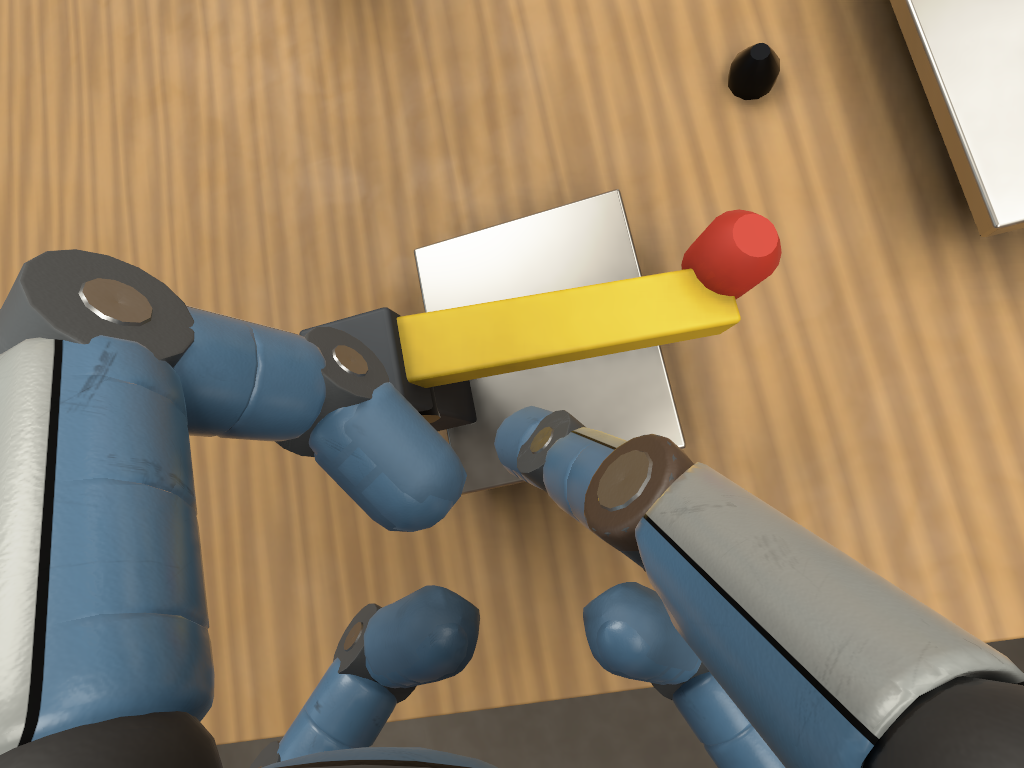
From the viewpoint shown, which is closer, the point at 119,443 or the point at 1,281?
the point at 119,443

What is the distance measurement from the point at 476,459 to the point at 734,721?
0.507 feet

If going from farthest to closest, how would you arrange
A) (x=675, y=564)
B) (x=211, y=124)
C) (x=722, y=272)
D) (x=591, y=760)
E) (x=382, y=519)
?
1. (x=591, y=760)
2. (x=211, y=124)
3. (x=722, y=272)
4. (x=382, y=519)
5. (x=675, y=564)

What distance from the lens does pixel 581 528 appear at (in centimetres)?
29.9

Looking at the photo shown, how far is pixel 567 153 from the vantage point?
33.0 cm

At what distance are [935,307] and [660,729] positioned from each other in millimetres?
985

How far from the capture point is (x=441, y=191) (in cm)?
34.4

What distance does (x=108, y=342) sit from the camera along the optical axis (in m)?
0.071

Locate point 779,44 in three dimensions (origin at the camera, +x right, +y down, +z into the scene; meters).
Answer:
(0.152, -0.193, 0.311)

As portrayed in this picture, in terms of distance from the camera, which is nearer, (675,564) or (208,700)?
(208,700)

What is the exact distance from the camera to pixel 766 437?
0.285 meters

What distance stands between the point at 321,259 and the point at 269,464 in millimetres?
135

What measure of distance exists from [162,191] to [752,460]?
1.405 ft

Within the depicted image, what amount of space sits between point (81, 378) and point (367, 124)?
34.5 cm

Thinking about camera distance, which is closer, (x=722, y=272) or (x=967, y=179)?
(x=722, y=272)

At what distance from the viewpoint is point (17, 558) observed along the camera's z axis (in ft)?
0.169

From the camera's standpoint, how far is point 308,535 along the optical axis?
33.2cm

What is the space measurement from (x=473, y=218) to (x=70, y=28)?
384 millimetres

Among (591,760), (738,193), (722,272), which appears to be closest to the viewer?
(722,272)

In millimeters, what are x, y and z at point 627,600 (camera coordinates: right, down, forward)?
(28, 53, 134)

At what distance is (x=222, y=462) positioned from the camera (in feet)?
1.154

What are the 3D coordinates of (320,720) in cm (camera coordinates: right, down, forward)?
(-4.9, 8.6, 14.0)

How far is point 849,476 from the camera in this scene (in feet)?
0.901
